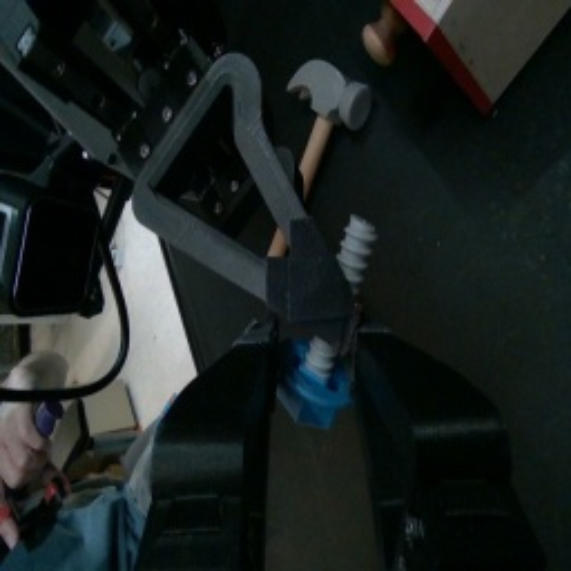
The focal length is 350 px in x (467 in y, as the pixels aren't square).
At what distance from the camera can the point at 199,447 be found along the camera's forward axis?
7.2 cm

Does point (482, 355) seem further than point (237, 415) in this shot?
Yes

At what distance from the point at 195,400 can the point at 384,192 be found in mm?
233

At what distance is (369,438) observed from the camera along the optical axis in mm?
113

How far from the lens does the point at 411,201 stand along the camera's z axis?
10.34 inches

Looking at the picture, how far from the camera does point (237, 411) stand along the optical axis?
0.263ft

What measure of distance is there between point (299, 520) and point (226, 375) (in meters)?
0.264

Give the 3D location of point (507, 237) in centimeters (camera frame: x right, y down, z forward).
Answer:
(13.9, -2.3, 21.6)

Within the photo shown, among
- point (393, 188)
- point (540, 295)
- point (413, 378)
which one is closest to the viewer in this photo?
point (413, 378)

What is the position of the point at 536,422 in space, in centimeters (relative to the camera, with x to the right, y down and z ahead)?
(14.4, 5.8, 19.8)

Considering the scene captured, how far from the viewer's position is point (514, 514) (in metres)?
0.067

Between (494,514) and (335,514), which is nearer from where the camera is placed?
(494,514)

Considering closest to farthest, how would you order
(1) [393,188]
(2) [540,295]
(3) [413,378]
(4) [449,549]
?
(4) [449,549] → (3) [413,378] → (2) [540,295] → (1) [393,188]

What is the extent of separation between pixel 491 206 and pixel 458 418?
189mm

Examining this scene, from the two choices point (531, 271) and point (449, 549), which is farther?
point (531, 271)

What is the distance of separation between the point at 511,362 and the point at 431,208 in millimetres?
93

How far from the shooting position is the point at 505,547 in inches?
2.48

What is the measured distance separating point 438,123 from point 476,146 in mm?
31

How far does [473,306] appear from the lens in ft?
0.745

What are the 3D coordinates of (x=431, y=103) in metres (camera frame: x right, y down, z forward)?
(0.108, -0.101, 0.257)

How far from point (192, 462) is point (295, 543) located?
0.946ft

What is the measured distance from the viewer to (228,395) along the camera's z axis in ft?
0.282

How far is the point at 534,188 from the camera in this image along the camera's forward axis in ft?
0.683
